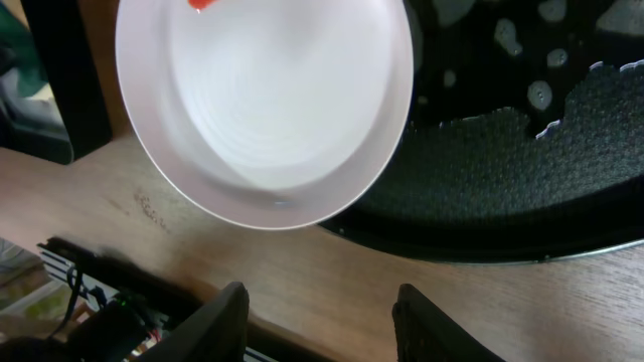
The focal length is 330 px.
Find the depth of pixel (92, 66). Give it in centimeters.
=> 28.4 cm or so.
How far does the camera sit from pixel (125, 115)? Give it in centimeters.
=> Its depth is about 29.9 cm.
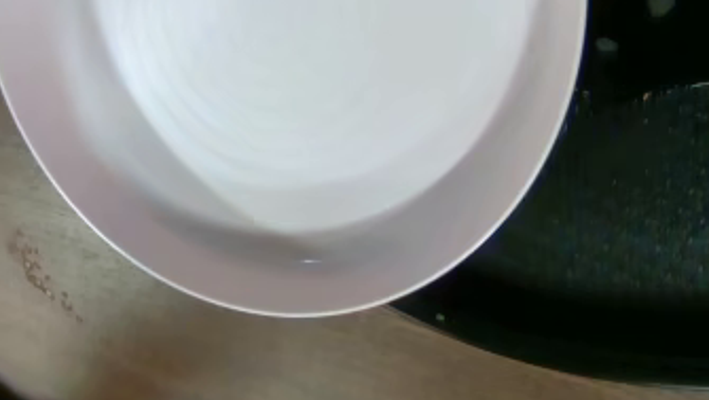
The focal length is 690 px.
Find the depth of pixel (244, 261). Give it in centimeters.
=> 23.5 cm or so.
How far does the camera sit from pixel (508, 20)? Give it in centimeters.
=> Its depth is about 18.5 cm.
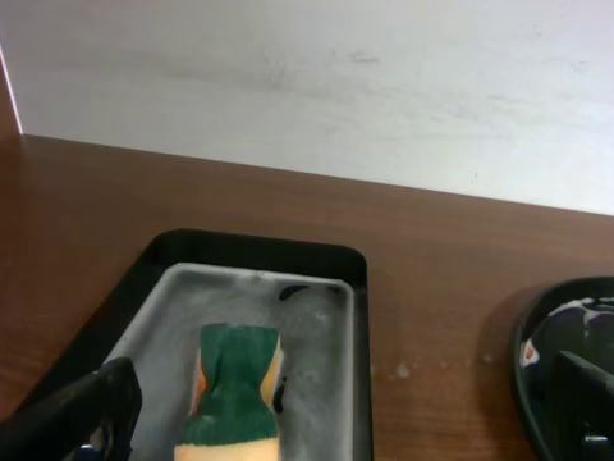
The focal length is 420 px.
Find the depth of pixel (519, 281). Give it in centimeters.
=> 42.1 cm or so.
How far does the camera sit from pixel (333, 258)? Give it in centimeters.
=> Its depth is about 39.0 cm.
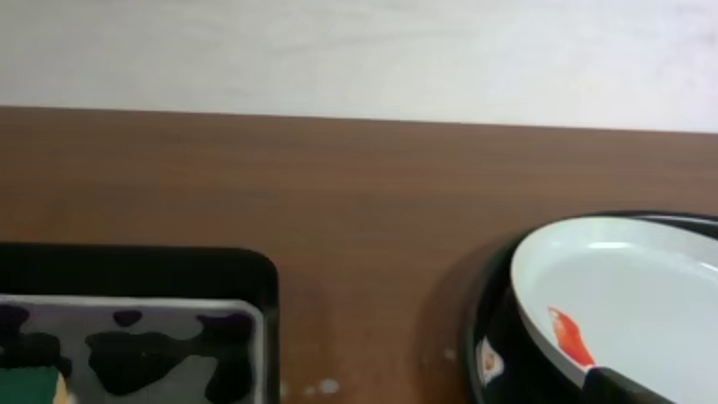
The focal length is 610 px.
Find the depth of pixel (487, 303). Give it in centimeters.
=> 37.4 cm or so.
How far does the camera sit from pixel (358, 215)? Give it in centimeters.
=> Its depth is about 47.1 cm.
